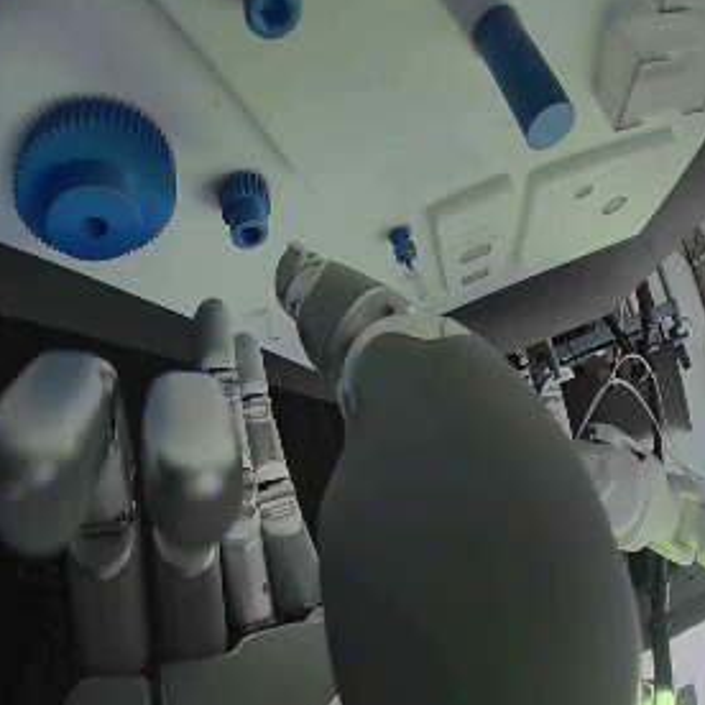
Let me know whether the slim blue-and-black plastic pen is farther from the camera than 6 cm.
I don't see a slim blue-and-black plastic pen.
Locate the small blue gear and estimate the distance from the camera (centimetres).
(246, 197), 14 cm
